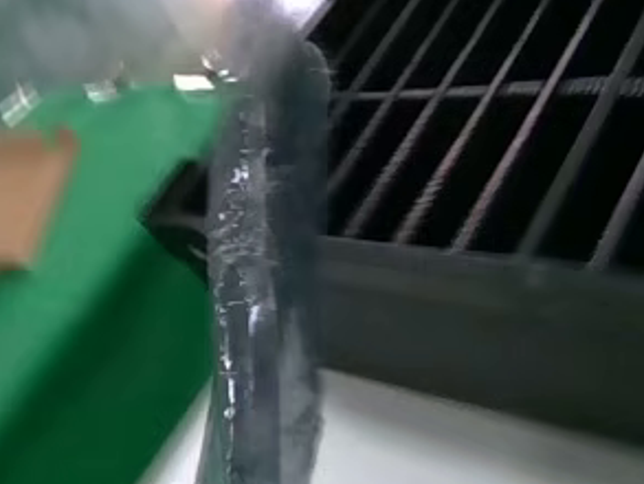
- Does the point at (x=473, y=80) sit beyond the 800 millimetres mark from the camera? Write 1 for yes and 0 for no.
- 0
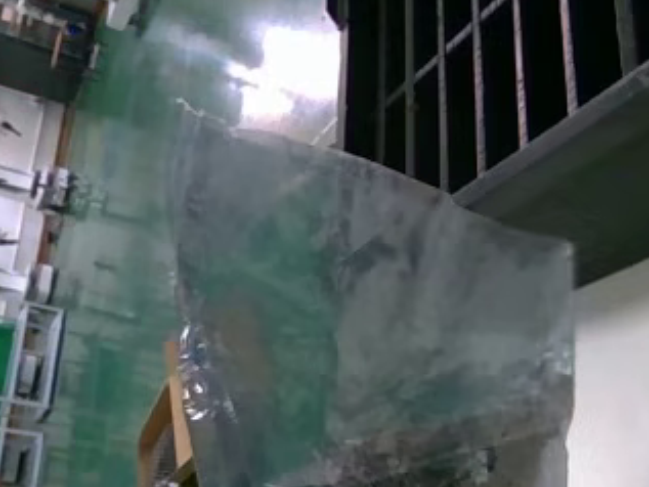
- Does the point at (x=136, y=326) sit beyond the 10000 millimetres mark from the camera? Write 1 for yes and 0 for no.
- 0
